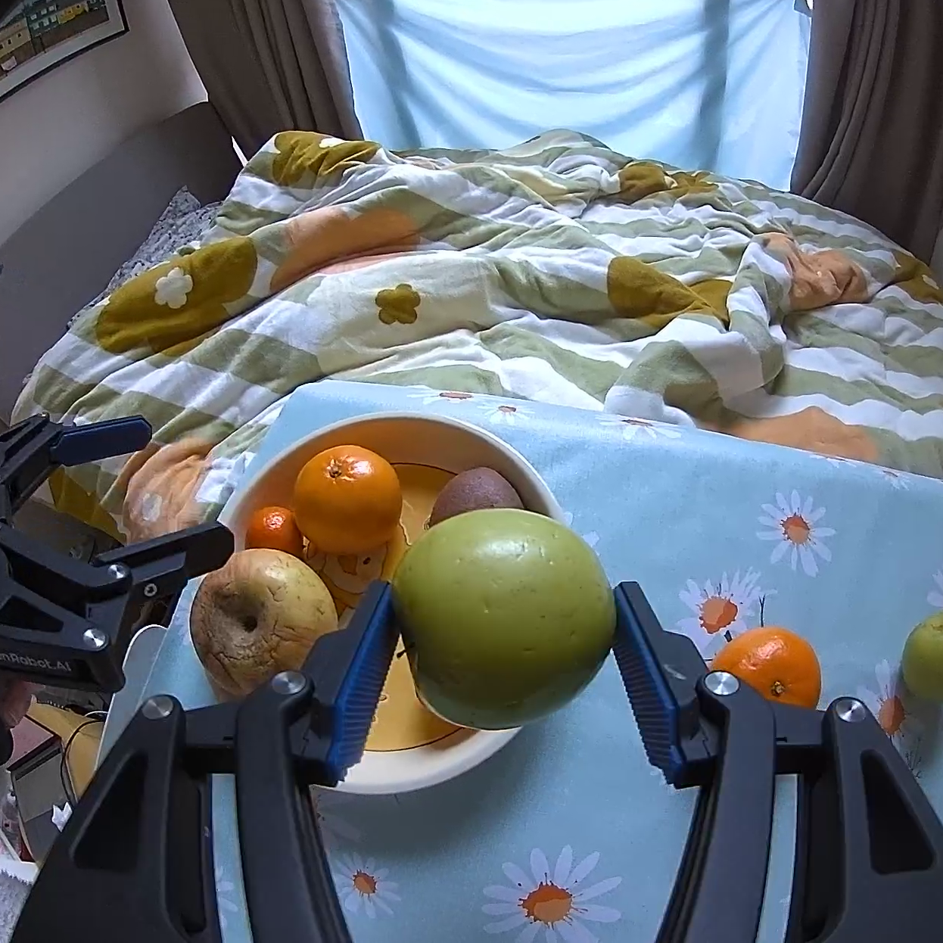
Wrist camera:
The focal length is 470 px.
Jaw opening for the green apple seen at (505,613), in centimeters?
4.9 centimeters
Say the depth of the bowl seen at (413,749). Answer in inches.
7.3 inches
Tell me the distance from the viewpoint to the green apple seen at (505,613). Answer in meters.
0.092 meters
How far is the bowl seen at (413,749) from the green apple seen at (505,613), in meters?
0.142 meters
